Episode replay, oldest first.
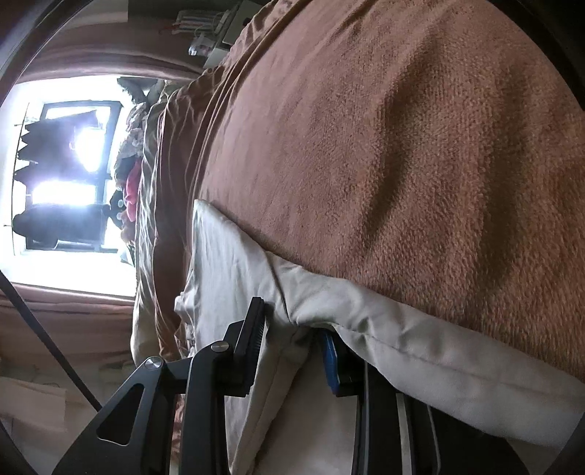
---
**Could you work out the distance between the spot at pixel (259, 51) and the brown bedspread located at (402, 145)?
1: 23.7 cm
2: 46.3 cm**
1

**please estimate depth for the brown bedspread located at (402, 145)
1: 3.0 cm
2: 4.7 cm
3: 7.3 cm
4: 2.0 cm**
3

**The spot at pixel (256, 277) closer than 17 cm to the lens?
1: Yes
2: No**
1

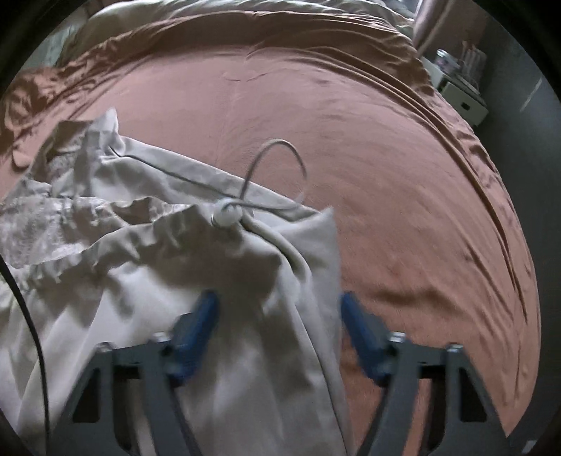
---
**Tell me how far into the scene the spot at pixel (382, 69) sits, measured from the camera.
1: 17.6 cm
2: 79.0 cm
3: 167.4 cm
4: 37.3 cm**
4

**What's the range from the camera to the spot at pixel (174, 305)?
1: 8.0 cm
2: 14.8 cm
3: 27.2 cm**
2

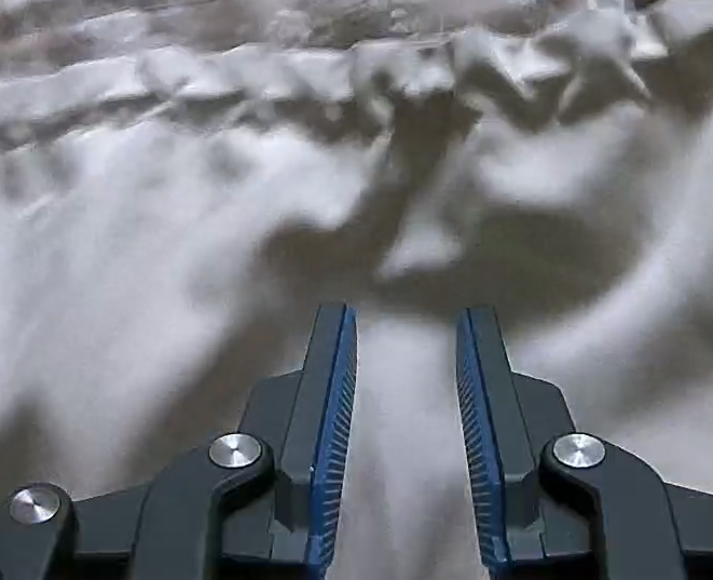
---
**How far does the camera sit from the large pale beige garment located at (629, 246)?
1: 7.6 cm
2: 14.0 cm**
2

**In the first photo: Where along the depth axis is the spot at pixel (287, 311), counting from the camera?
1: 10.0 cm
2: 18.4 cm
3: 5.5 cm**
1

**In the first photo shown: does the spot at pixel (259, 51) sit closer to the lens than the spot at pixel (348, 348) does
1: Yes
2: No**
2

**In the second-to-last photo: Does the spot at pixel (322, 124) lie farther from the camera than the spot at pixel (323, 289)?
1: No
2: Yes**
2

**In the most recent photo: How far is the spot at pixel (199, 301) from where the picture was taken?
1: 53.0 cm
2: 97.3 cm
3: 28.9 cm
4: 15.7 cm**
4

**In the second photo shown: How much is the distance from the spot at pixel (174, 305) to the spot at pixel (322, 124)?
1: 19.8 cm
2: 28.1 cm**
2

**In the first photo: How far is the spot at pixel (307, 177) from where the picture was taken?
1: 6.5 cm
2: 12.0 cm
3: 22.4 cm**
2

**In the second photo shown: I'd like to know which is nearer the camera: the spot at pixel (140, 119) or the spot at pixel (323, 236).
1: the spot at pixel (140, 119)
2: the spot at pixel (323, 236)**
2

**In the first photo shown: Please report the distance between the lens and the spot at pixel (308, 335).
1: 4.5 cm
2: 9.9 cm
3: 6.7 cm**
2

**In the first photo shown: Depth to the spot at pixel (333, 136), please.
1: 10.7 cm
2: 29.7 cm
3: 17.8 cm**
1

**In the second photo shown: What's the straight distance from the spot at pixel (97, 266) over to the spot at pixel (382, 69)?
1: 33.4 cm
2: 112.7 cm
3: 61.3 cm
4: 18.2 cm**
3

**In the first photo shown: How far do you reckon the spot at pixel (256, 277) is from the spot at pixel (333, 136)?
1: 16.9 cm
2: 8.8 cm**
2

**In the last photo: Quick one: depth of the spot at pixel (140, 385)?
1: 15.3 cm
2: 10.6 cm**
1

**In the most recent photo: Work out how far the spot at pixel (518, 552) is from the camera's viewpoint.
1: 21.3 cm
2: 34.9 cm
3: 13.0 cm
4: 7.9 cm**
4

